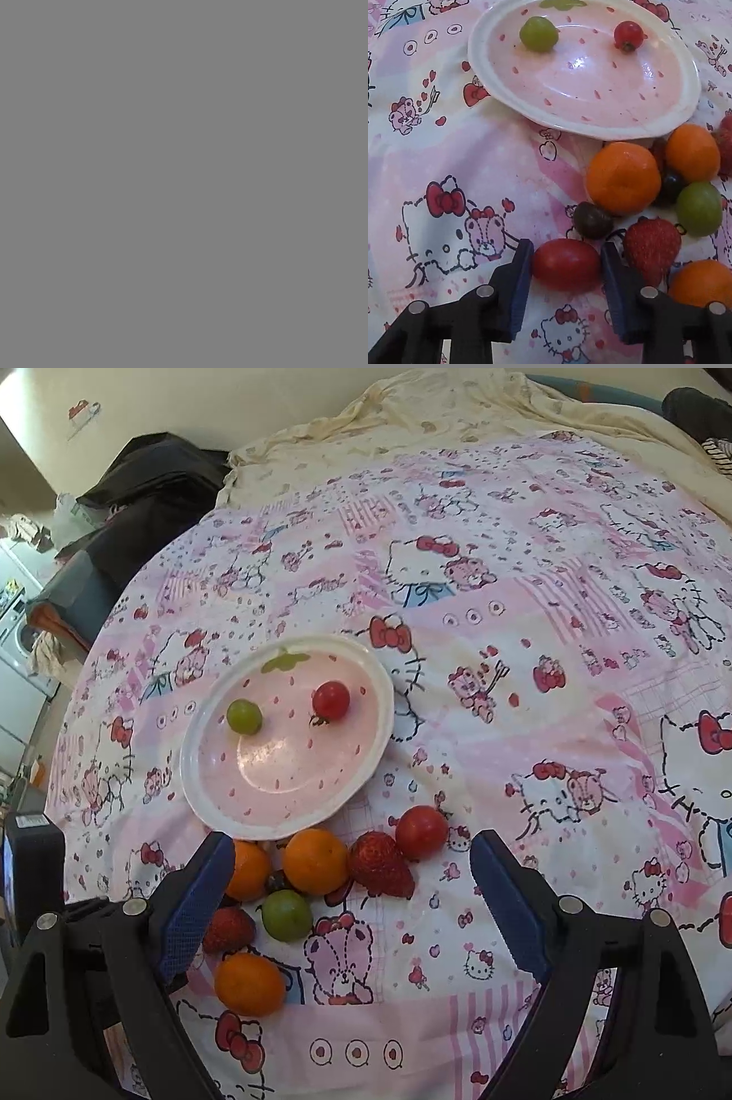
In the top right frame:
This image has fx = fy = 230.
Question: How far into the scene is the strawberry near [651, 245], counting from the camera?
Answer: 102 millimeters

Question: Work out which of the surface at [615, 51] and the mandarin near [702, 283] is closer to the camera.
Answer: the mandarin near [702, 283]

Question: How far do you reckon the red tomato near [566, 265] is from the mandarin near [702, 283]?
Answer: 68 millimeters

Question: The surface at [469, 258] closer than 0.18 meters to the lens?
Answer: yes

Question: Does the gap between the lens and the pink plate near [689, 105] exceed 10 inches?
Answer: no

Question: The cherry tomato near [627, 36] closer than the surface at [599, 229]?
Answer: no

